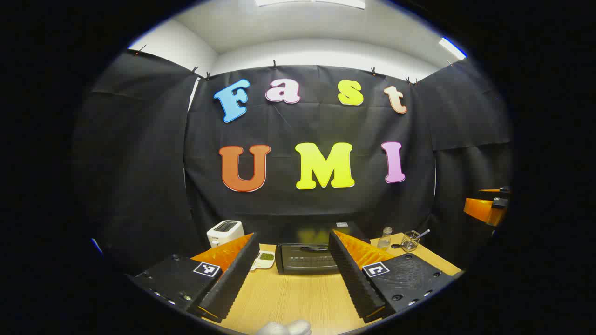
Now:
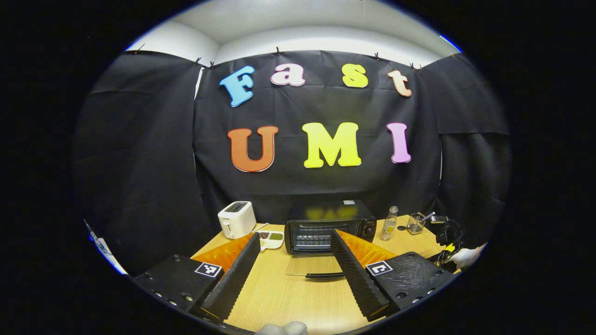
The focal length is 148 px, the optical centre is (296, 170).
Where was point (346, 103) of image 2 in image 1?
[341, 122]
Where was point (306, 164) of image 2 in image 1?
[298, 185]
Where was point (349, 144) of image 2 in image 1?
[343, 165]
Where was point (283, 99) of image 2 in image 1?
[277, 117]
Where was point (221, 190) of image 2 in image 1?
[211, 208]
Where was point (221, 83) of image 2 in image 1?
[216, 96]
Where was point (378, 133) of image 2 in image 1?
[372, 153]
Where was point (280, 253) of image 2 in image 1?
[270, 273]
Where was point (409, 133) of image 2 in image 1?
[403, 152]
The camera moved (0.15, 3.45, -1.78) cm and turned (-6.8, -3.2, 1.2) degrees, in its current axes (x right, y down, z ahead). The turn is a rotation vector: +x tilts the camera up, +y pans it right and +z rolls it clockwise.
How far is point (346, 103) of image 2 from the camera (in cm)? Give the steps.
Same point in image 1: (341, 122)
Lens distortion: too large to triangulate
Depth by eye ~ 79.6 cm
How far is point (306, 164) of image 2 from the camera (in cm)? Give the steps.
Same point in image 1: (298, 185)
Lens distortion: small
With the camera's turn undone = (298, 185) rotated by (6.8, 3.2, -1.2) degrees = (306, 167)
Disparity in y = 167 - 164 = 3 px, too small to triangulate
Depth by eye ~ 83.7 cm
